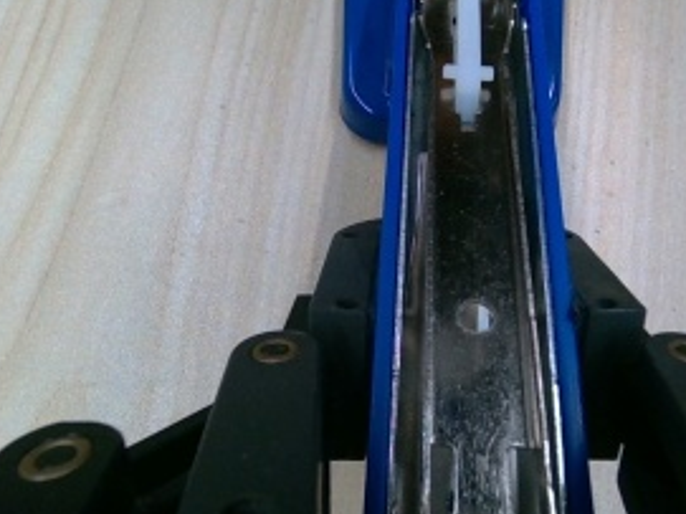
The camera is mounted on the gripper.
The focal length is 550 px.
How far does the spot at <203, 267> lie from the point of view of this shot? 12.4 centimetres
How far away does the spot at <583, 6> sit from the point where this was shot? 13.3 centimetres
How far does the camera sit from the spot at <54, 241>? 12.9 centimetres
I wonder if the spot at <416, 502> is further away from the camera than the spot at <107, 82>. Yes or no? no
